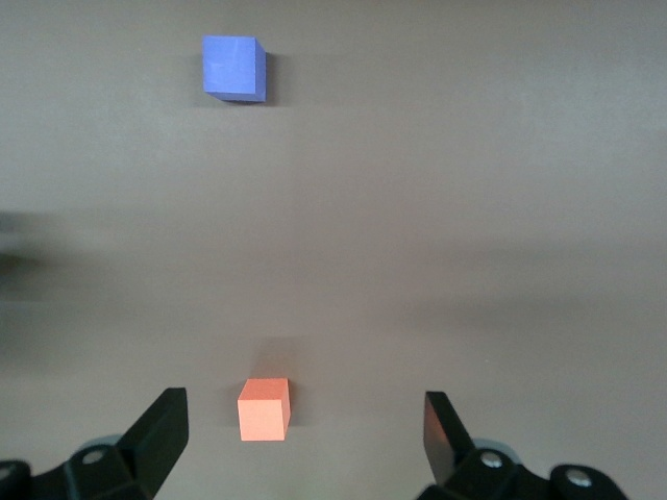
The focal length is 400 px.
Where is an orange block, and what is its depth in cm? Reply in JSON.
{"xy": [263, 409], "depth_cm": 54.1}
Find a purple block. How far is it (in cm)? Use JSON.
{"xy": [231, 68], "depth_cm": 45.4}
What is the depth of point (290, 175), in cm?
53.5
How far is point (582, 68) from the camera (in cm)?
50.1
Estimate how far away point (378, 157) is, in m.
0.528
